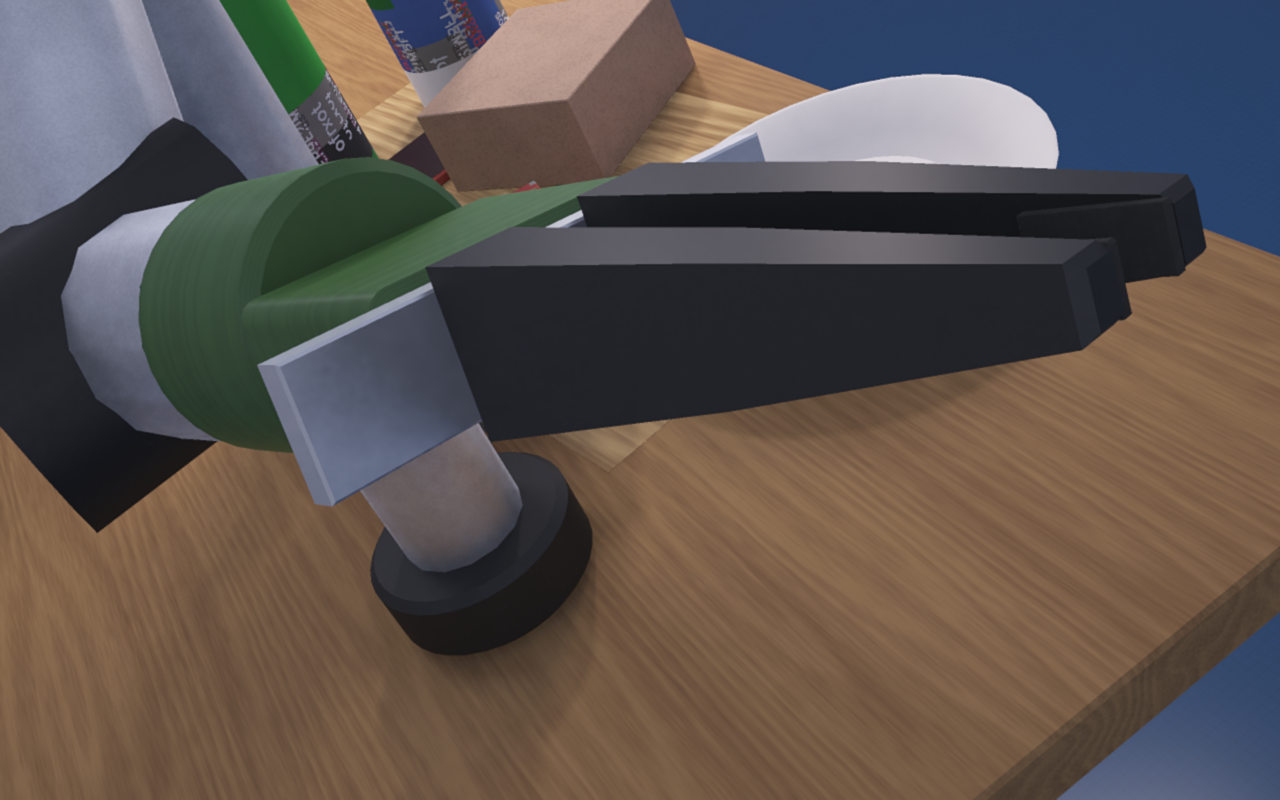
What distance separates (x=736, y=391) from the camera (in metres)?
0.18

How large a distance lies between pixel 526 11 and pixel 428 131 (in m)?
0.13

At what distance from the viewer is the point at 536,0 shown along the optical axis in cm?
117.3

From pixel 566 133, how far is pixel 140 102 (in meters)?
0.52

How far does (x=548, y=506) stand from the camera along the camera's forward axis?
0.60 meters

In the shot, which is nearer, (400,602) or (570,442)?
(400,602)

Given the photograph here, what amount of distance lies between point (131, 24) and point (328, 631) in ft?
1.15

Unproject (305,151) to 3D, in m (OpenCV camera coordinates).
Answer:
(-0.120, -0.089, 0.507)

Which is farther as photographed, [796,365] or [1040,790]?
[1040,790]

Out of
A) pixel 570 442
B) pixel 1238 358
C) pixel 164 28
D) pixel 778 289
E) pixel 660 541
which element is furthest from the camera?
pixel 570 442

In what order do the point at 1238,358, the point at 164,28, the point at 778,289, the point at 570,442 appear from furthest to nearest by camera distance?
the point at 570,442, the point at 1238,358, the point at 164,28, the point at 778,289

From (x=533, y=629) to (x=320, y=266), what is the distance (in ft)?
1.19

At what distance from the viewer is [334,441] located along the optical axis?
202 mm

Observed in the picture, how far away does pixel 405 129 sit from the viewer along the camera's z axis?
1074 mm

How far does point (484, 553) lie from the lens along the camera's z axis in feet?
1.95

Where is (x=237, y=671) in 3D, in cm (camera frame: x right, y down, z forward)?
(-18.8, 12.7, 66.0)

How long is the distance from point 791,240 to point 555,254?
0.125 ft

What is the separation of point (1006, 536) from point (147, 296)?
356 mm

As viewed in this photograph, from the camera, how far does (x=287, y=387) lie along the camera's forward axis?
0.646 feet

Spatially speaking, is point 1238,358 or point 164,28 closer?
point 164,28

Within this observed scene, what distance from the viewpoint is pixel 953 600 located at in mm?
526

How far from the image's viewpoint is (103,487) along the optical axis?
33.6 cm

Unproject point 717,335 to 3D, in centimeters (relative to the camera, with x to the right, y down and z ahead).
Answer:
(1.0, -0.8, 18.0)
